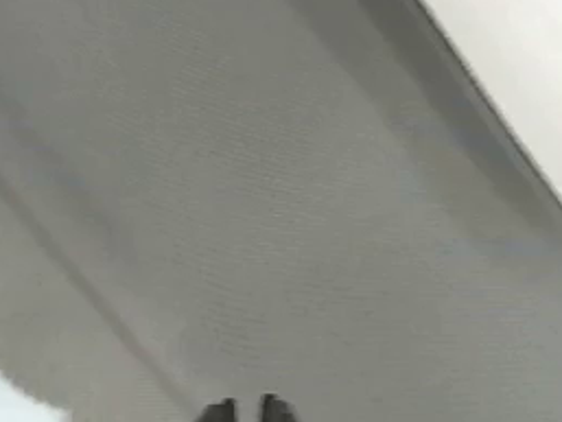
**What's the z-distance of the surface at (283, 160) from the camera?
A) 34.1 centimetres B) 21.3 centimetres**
B

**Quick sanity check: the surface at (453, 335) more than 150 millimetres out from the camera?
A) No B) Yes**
B

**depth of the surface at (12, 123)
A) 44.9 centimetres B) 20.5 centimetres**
B

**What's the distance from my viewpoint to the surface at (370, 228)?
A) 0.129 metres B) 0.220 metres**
B

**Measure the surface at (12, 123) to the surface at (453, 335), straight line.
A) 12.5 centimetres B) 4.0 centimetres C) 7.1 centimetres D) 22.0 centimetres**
A

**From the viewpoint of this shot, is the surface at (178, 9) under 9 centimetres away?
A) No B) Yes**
A

